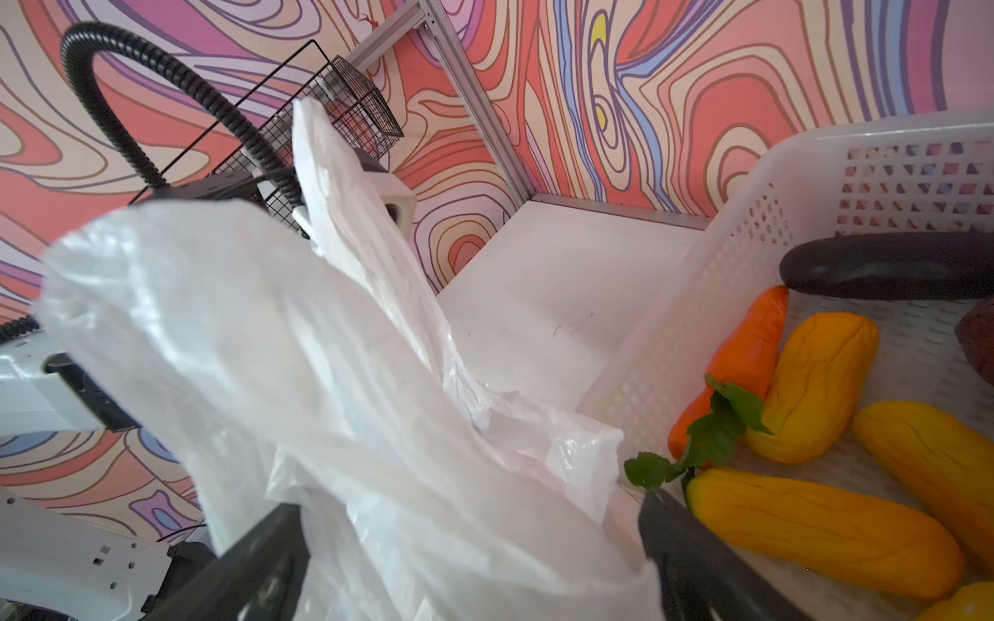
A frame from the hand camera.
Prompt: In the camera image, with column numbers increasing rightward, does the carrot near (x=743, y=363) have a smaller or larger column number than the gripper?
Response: Larger

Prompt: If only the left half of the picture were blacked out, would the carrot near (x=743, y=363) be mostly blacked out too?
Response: No

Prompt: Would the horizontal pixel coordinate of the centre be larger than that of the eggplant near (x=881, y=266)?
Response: No

